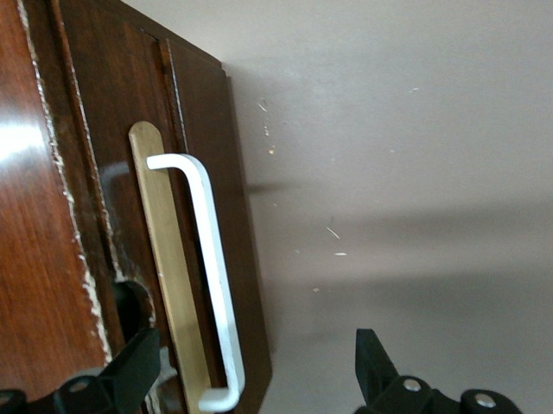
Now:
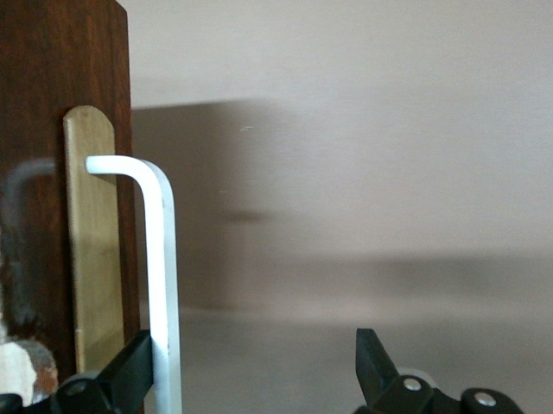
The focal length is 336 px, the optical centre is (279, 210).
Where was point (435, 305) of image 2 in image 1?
out of view
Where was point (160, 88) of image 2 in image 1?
[326, 60]
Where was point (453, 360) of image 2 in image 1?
out of view
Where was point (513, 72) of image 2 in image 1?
out of view
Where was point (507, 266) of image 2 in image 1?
out of view
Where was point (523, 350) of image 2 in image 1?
out of view
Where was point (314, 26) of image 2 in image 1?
out of view
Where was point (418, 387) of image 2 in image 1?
on the gripper
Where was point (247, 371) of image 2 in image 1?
[423, 306]
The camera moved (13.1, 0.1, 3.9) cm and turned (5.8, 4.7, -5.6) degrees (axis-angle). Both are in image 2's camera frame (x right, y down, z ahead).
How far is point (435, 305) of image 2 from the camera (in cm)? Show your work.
Same point in image 1: out of view, so can't triangulate
Depth ~ 25.8 cm
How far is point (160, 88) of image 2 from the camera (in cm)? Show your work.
Same point in image 1: (326, 60)
Lens distortion: small
Without the rotation = (326, 60) rotated by (-5.8, -4.7, 5.6) degrees = (309, 104)
Parallax in x = 309 - 160 = 149 px
Pixels from centre = 309 - 279 = 30 px
Depth = (focal length * move right - pixels from centre * move ahead) / parallax = (336 * 13.1 - 30 * 3.9) / 149 = (4401.6 - 117) / 149 = 4284.6 / 149 = 28.8 cm
